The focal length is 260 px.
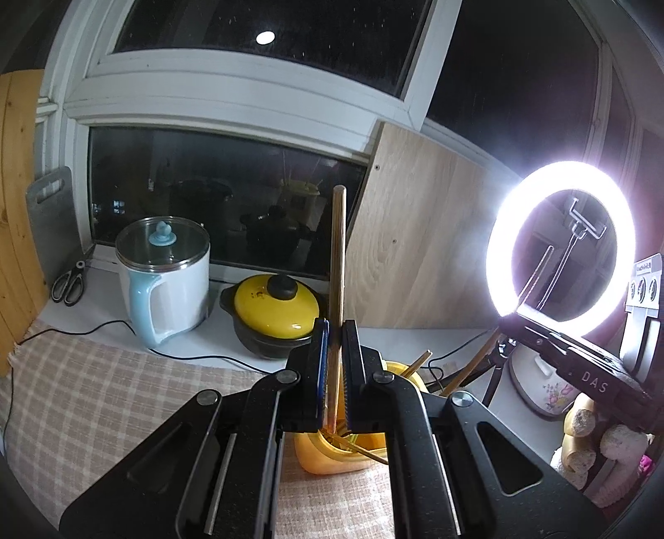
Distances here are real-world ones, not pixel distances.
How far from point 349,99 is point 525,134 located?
53.7cm

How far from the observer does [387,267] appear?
1.616ft

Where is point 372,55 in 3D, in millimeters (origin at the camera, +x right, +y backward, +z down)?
(71, -341, -368)

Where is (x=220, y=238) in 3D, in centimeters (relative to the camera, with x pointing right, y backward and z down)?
(-24.2, -51.0, -5.1)

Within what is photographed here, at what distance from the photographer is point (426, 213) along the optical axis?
1.516ft

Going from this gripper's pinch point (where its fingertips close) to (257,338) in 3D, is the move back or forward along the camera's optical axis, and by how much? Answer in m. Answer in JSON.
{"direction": "forward", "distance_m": 0.220}

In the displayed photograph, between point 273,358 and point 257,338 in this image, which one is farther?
point 273,358

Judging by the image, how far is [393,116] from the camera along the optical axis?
0.39 m

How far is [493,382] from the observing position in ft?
1.04

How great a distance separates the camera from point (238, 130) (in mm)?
367

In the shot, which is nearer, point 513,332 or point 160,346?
point 513,332

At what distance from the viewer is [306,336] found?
14.94 inches

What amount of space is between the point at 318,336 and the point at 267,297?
0.30 metres

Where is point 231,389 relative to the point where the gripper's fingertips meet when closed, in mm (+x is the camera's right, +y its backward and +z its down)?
(-149, -191, 153)

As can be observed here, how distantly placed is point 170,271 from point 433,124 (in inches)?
21.62

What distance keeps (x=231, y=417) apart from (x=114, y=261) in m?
0.59

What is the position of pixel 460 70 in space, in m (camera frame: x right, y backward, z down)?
(0.279, -0.386, -0.419)

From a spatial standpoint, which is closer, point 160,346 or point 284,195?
point 160,346

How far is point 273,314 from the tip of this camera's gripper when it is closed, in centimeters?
25.6

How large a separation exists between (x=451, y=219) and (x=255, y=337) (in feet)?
1.41

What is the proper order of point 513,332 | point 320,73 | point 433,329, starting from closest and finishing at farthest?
point 513,332 < point 320,73 < point 433,329

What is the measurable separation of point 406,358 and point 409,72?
0.57m

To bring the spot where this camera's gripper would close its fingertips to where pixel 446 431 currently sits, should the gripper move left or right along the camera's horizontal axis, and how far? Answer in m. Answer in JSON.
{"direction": "right", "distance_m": 0.034}

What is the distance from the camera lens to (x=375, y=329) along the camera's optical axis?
55.3 centimetres

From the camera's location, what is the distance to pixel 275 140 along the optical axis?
0.41m

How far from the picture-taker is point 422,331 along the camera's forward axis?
59.1cm

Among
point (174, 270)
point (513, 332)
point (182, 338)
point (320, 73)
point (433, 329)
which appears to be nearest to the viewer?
point (513, 332)
